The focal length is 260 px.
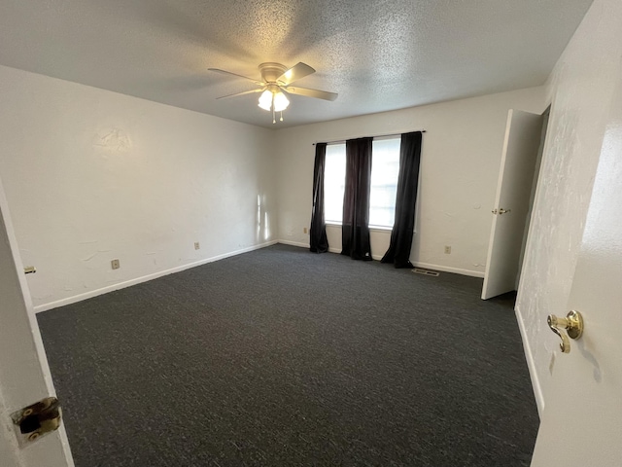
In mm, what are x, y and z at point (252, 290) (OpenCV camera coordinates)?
(-679, 657, 3023)

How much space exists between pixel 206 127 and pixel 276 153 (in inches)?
59.4

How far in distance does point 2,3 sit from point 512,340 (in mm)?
3973

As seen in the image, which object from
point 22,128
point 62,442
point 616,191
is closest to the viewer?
point 62,442

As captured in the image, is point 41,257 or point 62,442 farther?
point 41,257

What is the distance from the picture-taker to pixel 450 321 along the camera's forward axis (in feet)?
7.73

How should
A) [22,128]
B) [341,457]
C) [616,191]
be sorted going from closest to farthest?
[616,191] → [341,457] → [22,128]

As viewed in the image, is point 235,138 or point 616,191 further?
point 235,138

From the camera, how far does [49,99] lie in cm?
244

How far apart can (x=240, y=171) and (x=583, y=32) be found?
400 cm

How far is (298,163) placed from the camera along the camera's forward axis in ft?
15.8

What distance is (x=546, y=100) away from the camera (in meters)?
2.46

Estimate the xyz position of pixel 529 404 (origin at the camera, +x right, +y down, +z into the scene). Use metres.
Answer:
(1.25, 0.98, 1.50)

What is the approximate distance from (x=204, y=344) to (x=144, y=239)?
1955mm

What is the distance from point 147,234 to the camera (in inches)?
131

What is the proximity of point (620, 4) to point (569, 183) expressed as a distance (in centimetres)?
81

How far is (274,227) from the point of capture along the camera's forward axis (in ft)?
17.3

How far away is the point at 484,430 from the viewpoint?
4.42 ft

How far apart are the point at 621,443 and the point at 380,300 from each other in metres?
2.36

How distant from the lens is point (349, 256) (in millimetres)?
4402

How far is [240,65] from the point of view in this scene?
2.23 metres

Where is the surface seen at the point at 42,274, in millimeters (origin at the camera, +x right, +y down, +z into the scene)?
(-2598, 399, 2529)

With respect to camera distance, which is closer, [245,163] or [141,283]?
[141,283]
